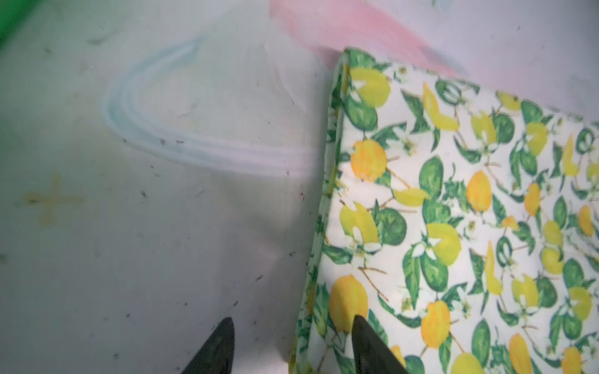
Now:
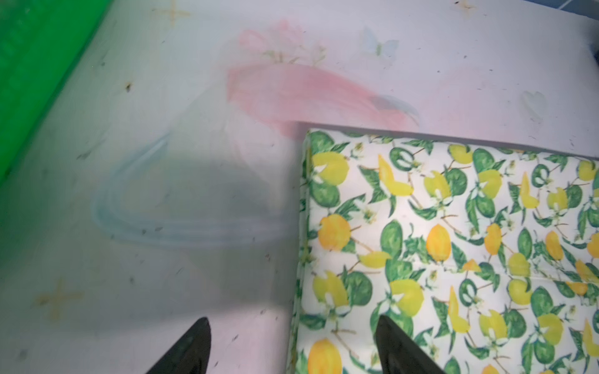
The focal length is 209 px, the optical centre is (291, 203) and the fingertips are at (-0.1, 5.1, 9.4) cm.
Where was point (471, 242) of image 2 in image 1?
[512, 197]
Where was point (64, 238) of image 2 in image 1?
[65, 132]
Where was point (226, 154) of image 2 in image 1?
[264, 75]
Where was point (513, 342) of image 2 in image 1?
[543, 312]
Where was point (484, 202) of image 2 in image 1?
[528, 158]
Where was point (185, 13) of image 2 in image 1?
out of view
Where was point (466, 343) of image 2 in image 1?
[497, 307]
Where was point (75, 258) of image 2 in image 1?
[76, 158]
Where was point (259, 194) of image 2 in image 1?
[297, 126]
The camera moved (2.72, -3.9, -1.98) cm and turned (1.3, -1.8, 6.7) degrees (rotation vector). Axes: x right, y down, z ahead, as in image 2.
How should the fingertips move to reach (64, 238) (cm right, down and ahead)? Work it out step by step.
Match in image 1: (65, 132)
Lens distortion: small, but non-square pixels can throw off triangulation
Estimated depth ≈ 13.3 cm
Right of the camera ≈ -14.4 cm
Down from the camera ≈ 2.0 cm
Offset = (right, down, depth) - fingertips = (-14.4, 2.0, 13.3) - (-0.1, 5.1, 9.4) = (-14.3, -3.1, 3.9) cm
Between the fingers? no
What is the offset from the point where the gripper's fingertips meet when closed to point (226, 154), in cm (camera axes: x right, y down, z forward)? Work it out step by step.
Match in image 1: (264, 75)
Lens distortion: small
Corrected for the turn = (264, 75) rotated by (-1.3, 1.8, -6.7) degrees = (257, 86)
Shift in y = 86 - 154 = -68 px
Pixels from centre = 86 - 203 = -117 px
Depth = (focal length × move down - pixels from centre × move ahead) / shift = (209 × (-3.9) - (-117) × (-1.98)) / (-68) = (-815.1 - 231.66) / (-68) = -1046.76 / (-68) = 15.4 cm
Right of the camera ≈ -4.8 cm
Down from the camera ≈ -3.4 cm
Offset = (right, down, depth) - fingertips = (-4.8, -3.4, 15.4) - (-0.1, 5.1, 9.4) = (-4.7, -8.5, 6.0) cm
Between the fingers? no
